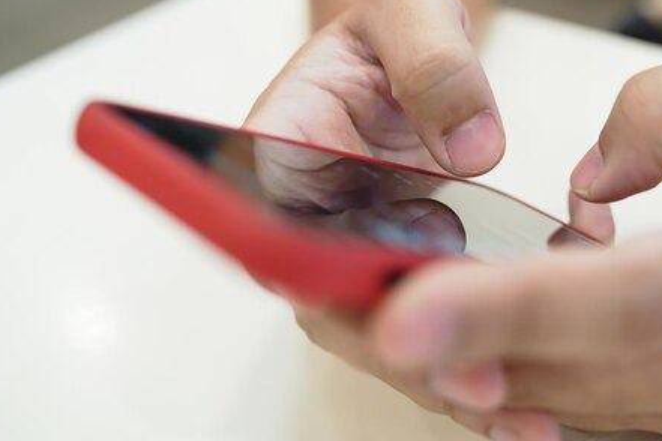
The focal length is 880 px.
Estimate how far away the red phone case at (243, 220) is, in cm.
16.0
